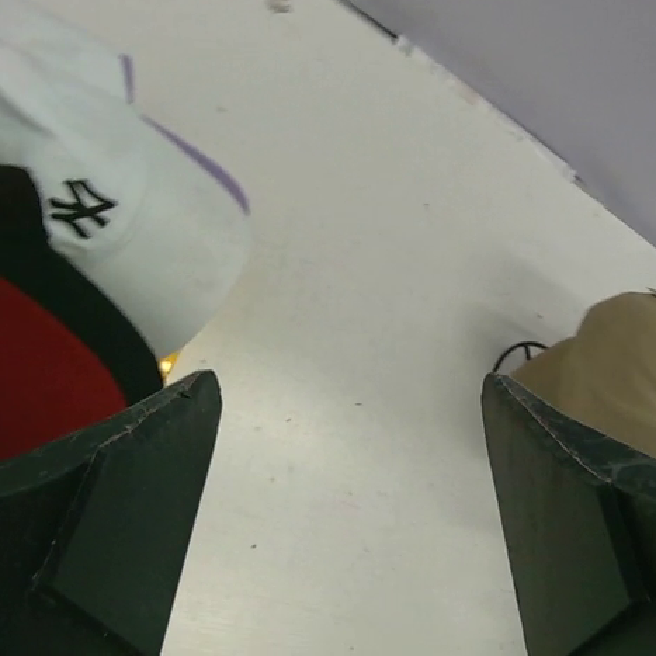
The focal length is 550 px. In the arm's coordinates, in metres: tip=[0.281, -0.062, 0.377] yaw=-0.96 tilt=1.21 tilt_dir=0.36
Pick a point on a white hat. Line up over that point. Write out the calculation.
White hat: pixel (28, 93)
Going straight down, the gripper lands at: (122, 437)
Offset right in the picture ≈ -0.096 m
Offset up in the picture ≈ 0.189 m
Picture right, in the arm's axes = (cos(yaw), sin(yaw)) = (cos(-0.96), sin(-0.96)) = (0.574, -0.819)
Picture up, in the arm's axes = (-sin(yaw), cos(yaw)) = (0.819, 0.574)
Move = offset right * picture right + offset up * picture up = -0.096 * (0.574, -0.819) + 0.189 * (0.819, 0.574) = (0.100, 0.187) m
Target = tip + move = (0.281, -0.062) + (0.100, 0.187) = (0.381, 0.125) m
Length of the move = sqrt(0.100^2 + 0.187^2) = 0.212 m
Lined up to begin with (within 0.02 m)? 0.212 >= 0.02, so no
